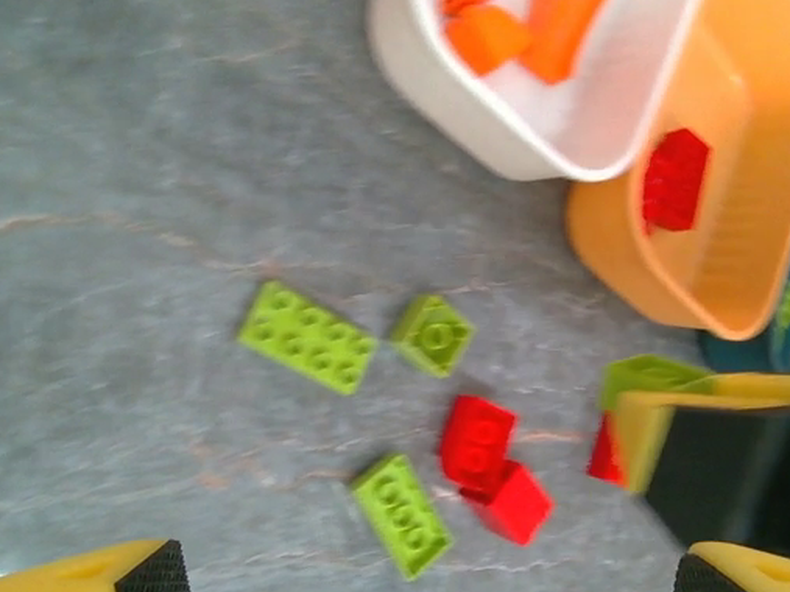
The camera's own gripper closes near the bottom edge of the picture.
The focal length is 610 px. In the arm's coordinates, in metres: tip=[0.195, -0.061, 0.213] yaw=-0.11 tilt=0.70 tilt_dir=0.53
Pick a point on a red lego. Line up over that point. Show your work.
Red lego: pixel (480, 427)
Spot straight below the gripper: (167, 403)
Offset right in the picture: about 0.159 m
Offset up in the picture: about -0.027 m
Picture right, in the arm's axes = (cos(yaw), sin(yaw)) = (cos(-0.11), sin(-0.11)) = (0.994, -0.110)
Picture up, in the arm's axes = (-sin(yaw), cos(yaw)) = (0.110, 0.994)
Move = offset right * picture right + offset up * picture up = 0.159 * (0.994, -0.110) + (-0.027) * (0.110, 0.994) = (0.155, -0.044) m
Target = tip + move = (0.195, -0.061) + (0.155, -0.044) = (0.350, -0.105) m
Length of the move = sqrt(0.155^2 + (-0.044)^2) = 0.161 m
Lined up before the move (within 0.02 m)? 0.161 >= 0.02, so no
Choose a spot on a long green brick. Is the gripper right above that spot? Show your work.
Long green brick: pixel (290, 329)
Spot straight below the gripper: (167, 403)
Offset right in the picture: about 0.055 m
Offset up in the picture: about 0.031 m
Picture right, in the arm's axes = (cos(yaw), sin(yaw)) = (cos(-0.11), sin(-0.11)) = (0.994, -0.110)
Picture up, in the arm's axes = (-sin(yaw), cos(yaw)) = (0.110, 0.994)
Move = offset right * picture right + offset up * picture up = 0.055 * (0.994, -0.110) + 0.031 * (0.110, 0.994) = (0.058, 0.025) m
Target = tip + move = (0.195, -0.061) + (0.058, 0.025) = (0.253, -0.036) m
Length of the move = sqrt(0.058^2 + 0.025^2) = 0.063 m
Lined up (within 0.02 m)? 0.063 >= 0.02, so no
